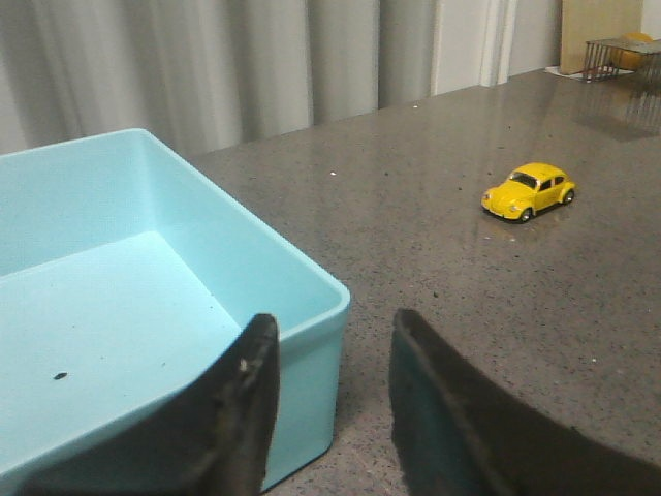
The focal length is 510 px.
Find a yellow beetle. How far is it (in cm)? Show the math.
Position in the image: (535, 186)
Endpoints: (487, 209), (566, 175)
Apparent size = √((566 − 487)² + (209 − 175)²) = 86 px
Real size ≈ 8.8 cm
Distance from the camera = focal length × real size / apparent size = 510 × 8.8 / 86 = 52.2 cm
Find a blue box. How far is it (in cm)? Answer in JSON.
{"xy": [136, 269], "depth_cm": 43.2}
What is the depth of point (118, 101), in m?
0.619
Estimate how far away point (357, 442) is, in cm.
29.3
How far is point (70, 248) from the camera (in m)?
0.449
